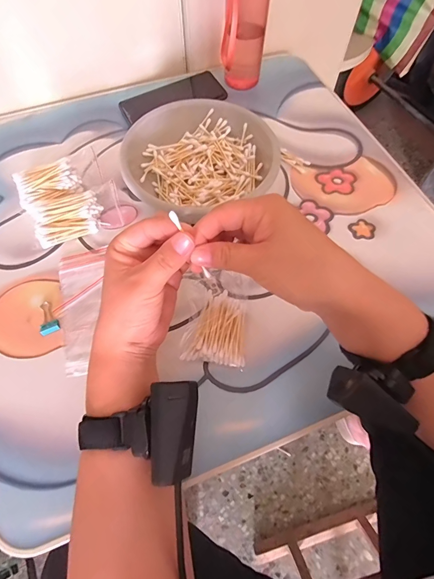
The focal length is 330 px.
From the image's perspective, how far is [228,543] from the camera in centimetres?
70.3

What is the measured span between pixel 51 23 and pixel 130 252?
0.457 meters

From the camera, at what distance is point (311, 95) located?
547mm

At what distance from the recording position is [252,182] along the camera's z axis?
42.9 cm

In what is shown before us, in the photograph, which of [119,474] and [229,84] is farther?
[229,84]

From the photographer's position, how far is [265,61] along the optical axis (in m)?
0.594

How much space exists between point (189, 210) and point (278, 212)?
148mm

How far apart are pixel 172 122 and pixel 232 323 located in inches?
11.59

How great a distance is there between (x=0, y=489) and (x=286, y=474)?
2.109 ft

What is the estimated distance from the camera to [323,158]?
1.601 feet

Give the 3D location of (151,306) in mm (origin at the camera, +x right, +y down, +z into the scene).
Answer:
(-51, 13, 253)

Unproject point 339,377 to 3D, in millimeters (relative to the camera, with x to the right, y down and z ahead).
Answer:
(98, 71, 262)

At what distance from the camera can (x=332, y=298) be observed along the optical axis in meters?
0.229

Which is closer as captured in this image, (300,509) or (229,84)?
(229,84)

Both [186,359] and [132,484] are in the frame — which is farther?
[186,359]

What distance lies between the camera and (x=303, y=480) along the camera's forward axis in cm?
75.6

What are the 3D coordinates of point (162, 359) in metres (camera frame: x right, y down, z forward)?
(-0.054, 0.070, 0.327)

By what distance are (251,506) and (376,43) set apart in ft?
3.624

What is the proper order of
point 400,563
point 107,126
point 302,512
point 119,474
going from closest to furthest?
point 119,474 → point 400,563 → point 107,126 → point 302,512

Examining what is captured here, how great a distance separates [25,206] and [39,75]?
0.799 feet

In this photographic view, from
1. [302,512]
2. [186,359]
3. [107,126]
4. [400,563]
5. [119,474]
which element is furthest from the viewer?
[302,512]

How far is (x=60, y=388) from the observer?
0.326m

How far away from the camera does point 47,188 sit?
1.394ft
